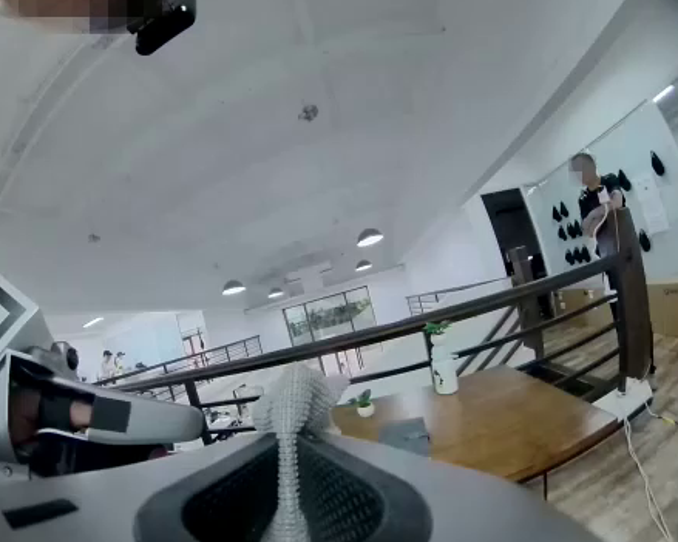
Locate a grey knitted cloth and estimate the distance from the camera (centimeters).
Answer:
(289, 436), 8.4 centimeters

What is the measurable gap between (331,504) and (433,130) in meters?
3.756

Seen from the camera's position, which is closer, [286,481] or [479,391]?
[286,481]

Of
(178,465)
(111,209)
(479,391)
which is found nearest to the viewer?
(178,465)

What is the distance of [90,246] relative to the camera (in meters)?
2.179

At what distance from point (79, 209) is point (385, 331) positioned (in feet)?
12.312

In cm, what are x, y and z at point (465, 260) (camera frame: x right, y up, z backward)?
(217.4, 23.4, -399.8)

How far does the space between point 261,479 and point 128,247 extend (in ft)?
13.551

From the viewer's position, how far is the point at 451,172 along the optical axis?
9.866 feet

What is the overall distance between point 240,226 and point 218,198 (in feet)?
2.567

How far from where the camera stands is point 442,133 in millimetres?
2856

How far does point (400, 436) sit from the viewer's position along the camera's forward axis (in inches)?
22.44

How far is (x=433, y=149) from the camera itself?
315.5 cm

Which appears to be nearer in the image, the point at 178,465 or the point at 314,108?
the point at 178,465

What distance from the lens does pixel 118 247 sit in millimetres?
2568

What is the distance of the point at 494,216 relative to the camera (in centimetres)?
366.2

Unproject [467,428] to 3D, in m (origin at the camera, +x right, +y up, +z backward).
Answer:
(0.379, -0.410, -0.541)

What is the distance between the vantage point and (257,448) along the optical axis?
0.072m
